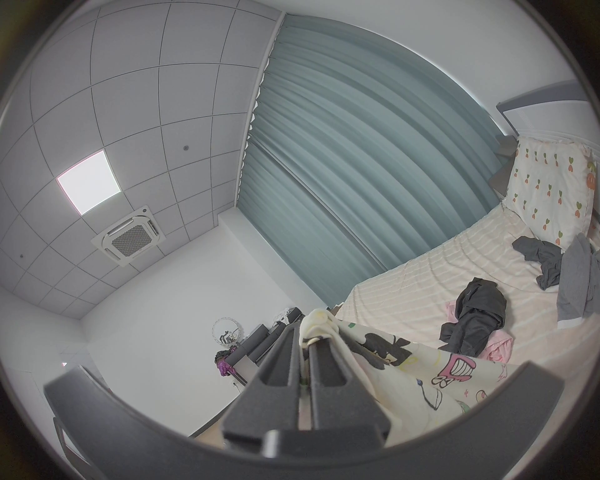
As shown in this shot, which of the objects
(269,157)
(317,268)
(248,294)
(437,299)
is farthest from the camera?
(248,294)

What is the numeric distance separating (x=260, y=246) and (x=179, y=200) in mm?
1673

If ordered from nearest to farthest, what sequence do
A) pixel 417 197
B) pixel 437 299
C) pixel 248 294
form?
pixel 437 299, pixel 417 197, pixel 248 294

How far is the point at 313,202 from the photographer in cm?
195.7

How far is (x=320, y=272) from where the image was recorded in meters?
2.60

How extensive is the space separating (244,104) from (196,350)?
150.96 inches

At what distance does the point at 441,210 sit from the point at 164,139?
279.0 cm

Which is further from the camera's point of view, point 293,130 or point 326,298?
point 326,298

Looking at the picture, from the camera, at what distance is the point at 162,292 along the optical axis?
7.732 feet

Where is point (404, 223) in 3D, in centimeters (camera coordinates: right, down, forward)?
(99.8, -15.3, 135.8)

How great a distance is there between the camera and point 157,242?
2.20 metres

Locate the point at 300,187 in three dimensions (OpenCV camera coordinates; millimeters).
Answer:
(9, -657, 1980)

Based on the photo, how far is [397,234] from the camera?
4.785ft

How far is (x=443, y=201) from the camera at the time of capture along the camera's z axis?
3.387 ft

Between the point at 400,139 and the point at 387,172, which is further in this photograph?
the point at 387,172

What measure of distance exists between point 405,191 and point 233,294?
9.986 feet

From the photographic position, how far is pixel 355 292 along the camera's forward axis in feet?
5.39

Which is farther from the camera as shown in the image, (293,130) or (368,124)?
(293,130)

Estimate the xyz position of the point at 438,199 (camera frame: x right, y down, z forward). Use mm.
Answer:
(1154, -336, 1053)

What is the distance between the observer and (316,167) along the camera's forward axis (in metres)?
1.68

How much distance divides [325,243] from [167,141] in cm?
231.9

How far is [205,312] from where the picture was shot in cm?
250.2

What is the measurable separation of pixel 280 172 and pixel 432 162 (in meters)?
1.73
